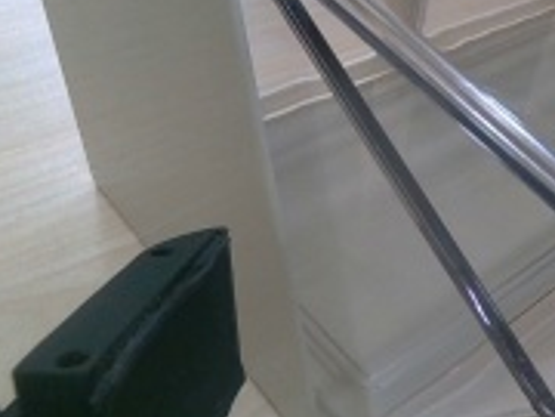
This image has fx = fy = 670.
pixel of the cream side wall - <155, 84>
